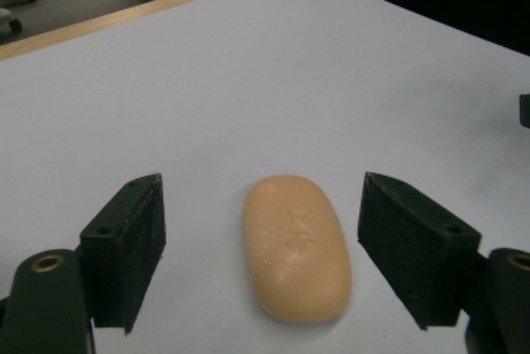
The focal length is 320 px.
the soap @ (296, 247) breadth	6 cm
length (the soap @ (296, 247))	9 cm
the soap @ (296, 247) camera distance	17 cm
